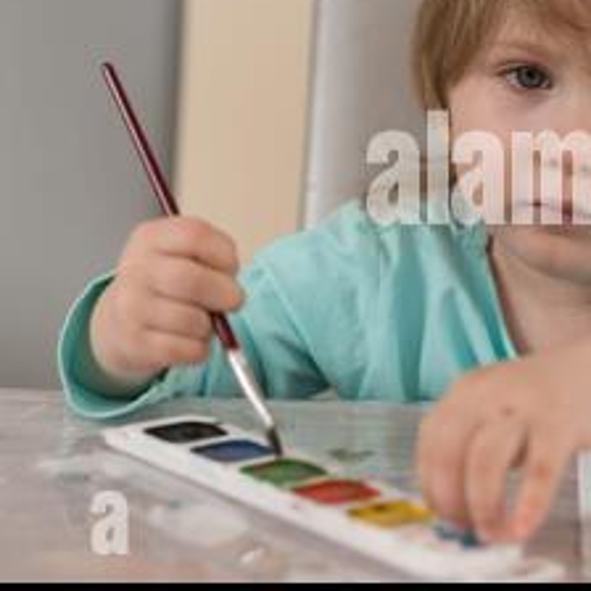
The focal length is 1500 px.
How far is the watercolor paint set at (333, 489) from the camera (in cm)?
53.0
